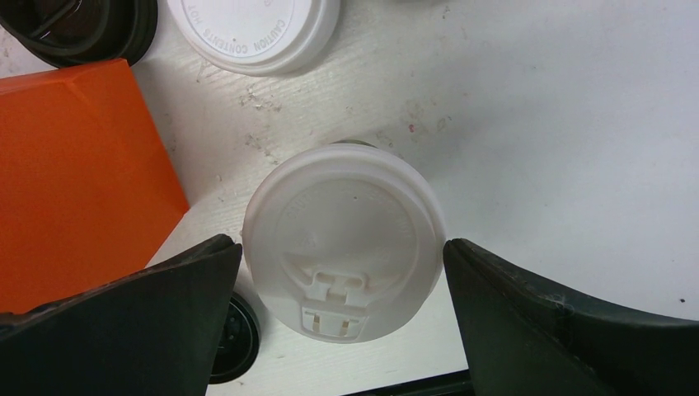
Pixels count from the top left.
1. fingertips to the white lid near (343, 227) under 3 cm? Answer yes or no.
Yes
